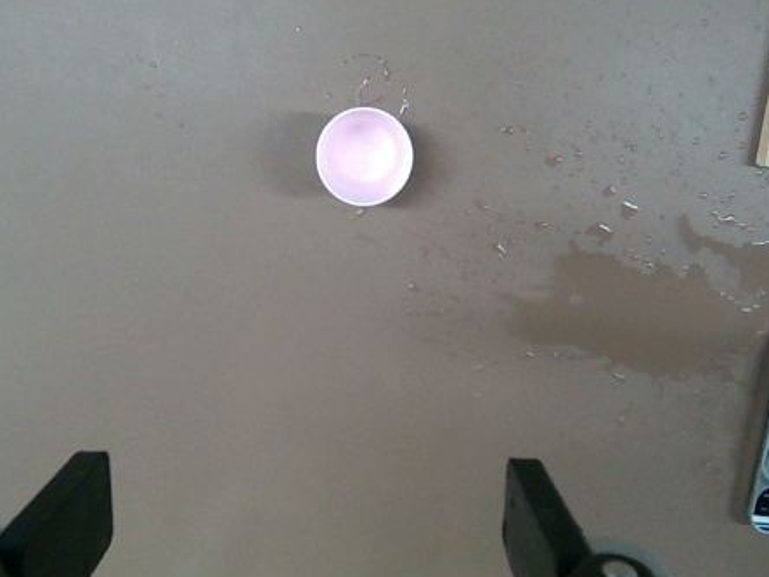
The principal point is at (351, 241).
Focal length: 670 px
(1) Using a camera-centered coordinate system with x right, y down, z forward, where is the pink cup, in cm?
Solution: (1.0, -7.5, 54.4)
